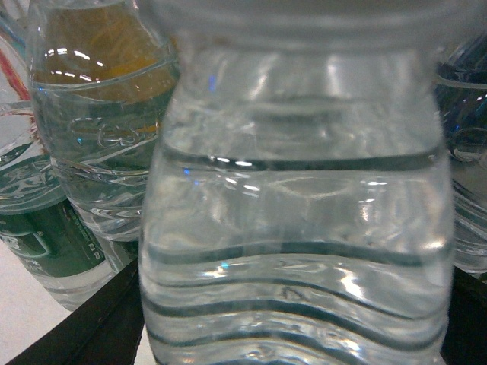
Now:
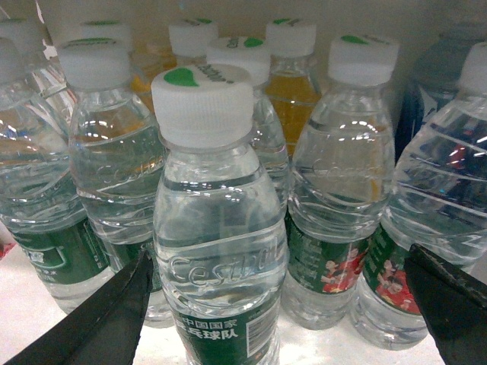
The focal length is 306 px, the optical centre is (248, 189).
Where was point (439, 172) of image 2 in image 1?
out of view
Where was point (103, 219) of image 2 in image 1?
[91, 203]
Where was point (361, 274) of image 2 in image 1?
hidden
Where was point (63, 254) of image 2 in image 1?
[44, 241]
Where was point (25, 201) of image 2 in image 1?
out of view
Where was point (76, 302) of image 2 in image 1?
[73, 297]
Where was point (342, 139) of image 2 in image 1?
out of view
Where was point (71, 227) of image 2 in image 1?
[53, 208]
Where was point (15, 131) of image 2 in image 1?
out of view
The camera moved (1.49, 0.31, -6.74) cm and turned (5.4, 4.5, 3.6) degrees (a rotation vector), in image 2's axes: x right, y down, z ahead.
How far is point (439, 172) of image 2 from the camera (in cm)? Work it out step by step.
In image 1: out of view, so can't triangulate
Depth: about 16.0 cm
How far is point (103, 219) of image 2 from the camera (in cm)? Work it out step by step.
In image 1: (91, 203)
Lens distortion: small
Corrected for the turn = (91, 203) rotated by (-5.4, -4.5, -3.6) degrees = (60, 245)
Disparity in x = 60 - 103 = -43 px
Pixels from centre = 60 - 248 = -188 px
Depth = (focal length * move right - pixels from centre * move ahead) / disparity = (306 * 1.49 - (-188) * (-6.74)) / (-43) = (455.94 - 1267.12) / (-43) = -811.18 / (-43) = 18.9 cm
